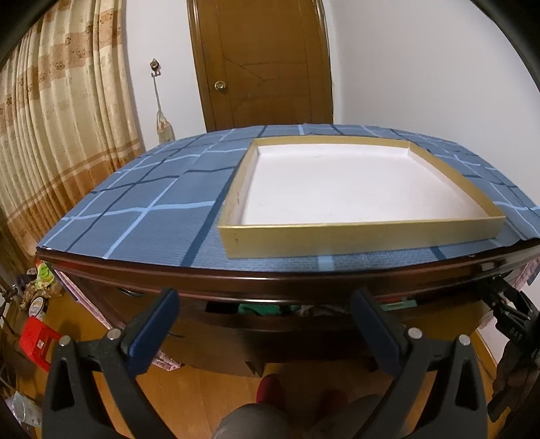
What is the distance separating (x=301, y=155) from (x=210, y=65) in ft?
3.71

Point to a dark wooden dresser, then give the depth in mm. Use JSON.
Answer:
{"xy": [236, 287], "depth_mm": 149}

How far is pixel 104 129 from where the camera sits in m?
0.83

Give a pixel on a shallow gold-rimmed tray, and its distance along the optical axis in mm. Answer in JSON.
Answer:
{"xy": [361, 230], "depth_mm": 127}

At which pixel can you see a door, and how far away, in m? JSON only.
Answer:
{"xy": [260, 68], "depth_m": 1.006}

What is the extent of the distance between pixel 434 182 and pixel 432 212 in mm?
105

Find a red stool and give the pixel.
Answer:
(37, 341)

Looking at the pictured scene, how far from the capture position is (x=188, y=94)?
3.292ft

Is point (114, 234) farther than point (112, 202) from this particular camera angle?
No

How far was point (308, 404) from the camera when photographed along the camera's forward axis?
1.908ft

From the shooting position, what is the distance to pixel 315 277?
13.8 centimetres

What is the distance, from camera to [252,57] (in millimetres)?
949

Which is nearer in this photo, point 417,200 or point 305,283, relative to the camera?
point 305,283

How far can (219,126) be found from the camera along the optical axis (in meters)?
1.18

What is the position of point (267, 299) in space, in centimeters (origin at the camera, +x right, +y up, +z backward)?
(0.1, -5.0, -14.6)

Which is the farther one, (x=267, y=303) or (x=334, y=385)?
(x=334, y=385)

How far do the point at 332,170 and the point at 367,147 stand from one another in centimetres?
13.3

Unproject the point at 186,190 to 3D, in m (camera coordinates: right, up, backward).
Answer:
(-0.110, 0.057, -0.269)

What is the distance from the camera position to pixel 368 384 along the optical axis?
600mm

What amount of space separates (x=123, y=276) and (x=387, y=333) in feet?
0.71

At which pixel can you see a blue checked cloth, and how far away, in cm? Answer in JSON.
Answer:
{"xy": [142, 203], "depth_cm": 26.1}

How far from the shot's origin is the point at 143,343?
0.210ft
